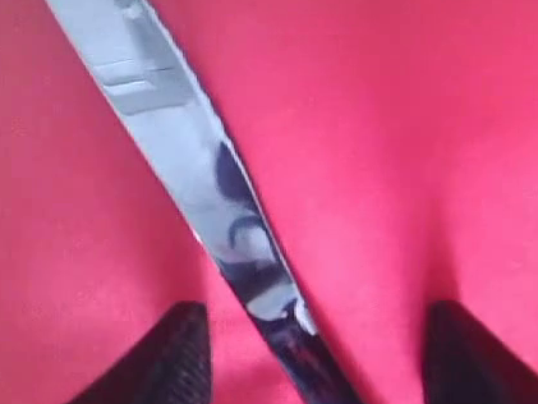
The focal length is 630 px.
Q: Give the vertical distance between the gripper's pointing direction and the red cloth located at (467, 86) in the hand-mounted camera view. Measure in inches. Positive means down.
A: -1.9
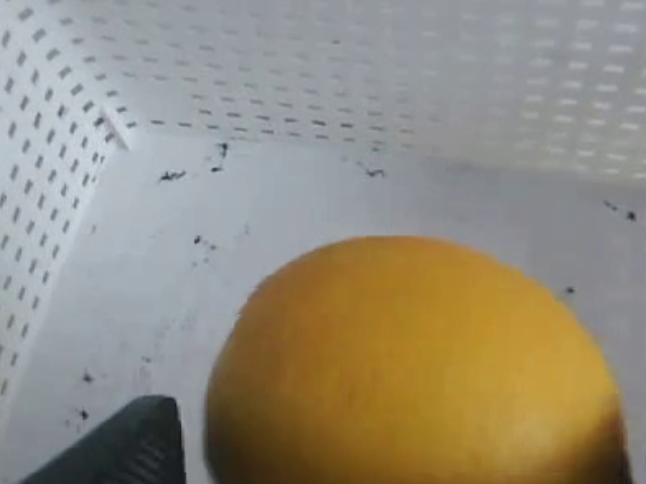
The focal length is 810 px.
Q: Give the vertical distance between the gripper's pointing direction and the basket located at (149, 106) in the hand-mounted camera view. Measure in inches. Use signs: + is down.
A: -0.7
